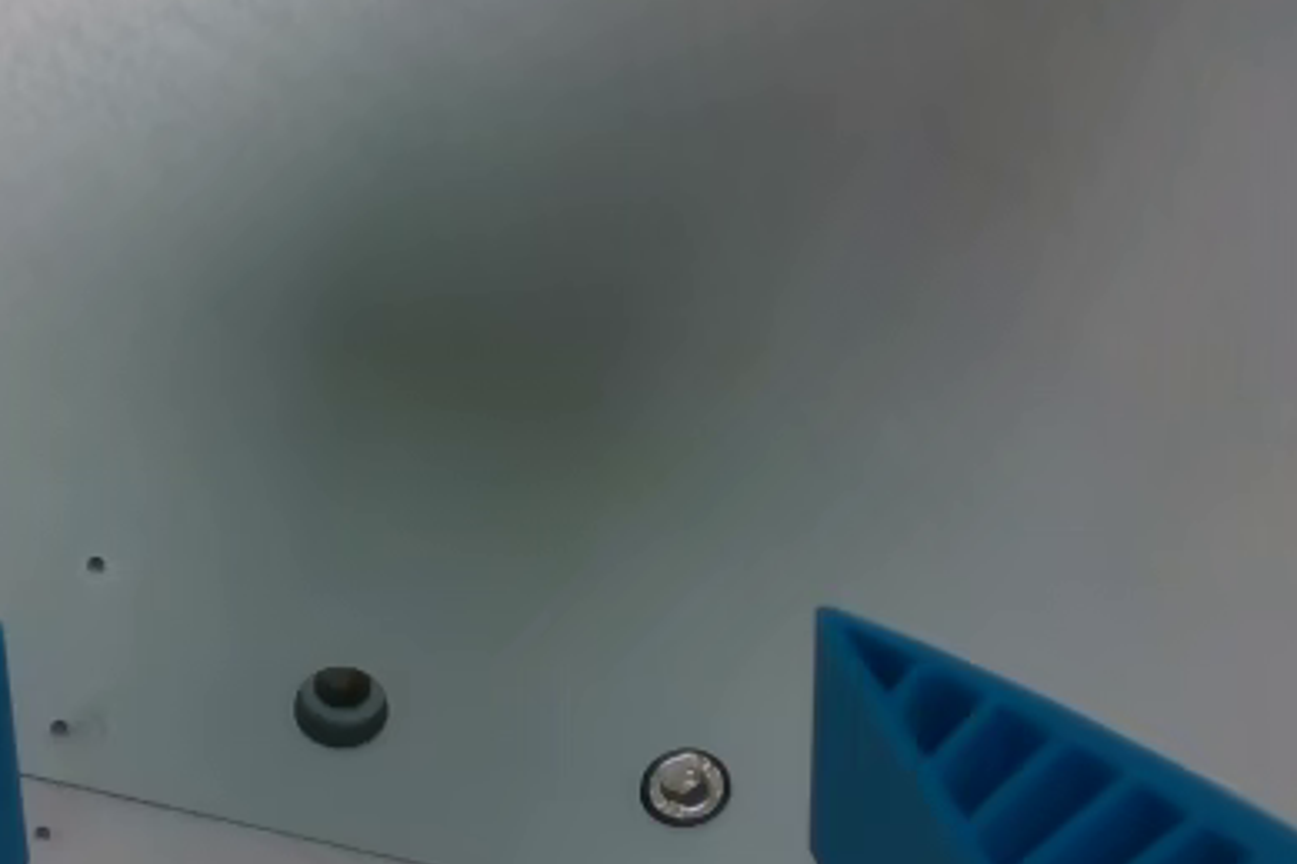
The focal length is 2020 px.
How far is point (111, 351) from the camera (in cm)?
36.4
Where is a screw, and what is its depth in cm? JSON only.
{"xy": [685, 788], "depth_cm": 40.2}
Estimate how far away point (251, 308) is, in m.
0.361
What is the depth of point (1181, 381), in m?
0.367
